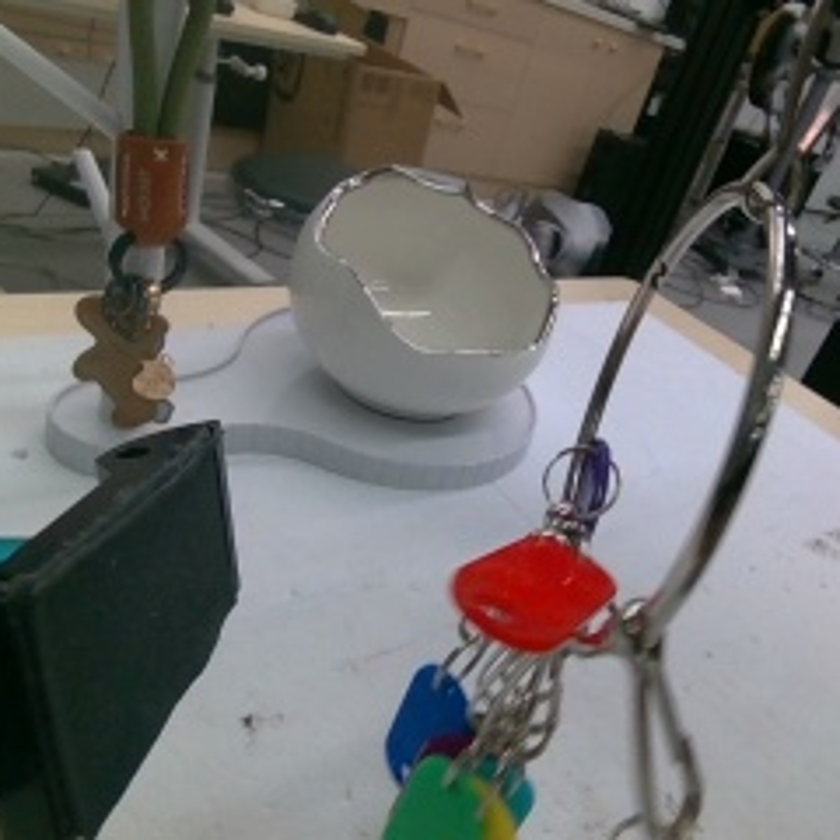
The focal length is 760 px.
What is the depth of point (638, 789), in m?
0.247
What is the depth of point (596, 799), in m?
0.250
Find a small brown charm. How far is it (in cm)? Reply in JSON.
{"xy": [127, 358], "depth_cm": 29.1}
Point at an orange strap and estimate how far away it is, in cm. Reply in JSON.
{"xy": [148, 187], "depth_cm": 25.2}
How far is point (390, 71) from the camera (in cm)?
207.5
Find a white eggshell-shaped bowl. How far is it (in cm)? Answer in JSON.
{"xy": [421, 299], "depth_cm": 43.9}
